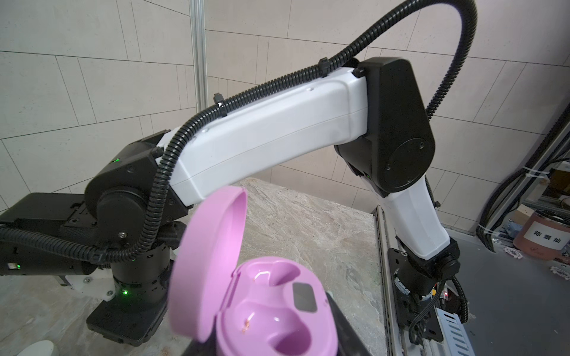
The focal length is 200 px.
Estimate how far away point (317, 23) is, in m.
0.555
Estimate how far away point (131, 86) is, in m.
0.547
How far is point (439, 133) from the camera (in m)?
0.562
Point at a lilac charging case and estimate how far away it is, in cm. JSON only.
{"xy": [270, 314], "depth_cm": 6.9}
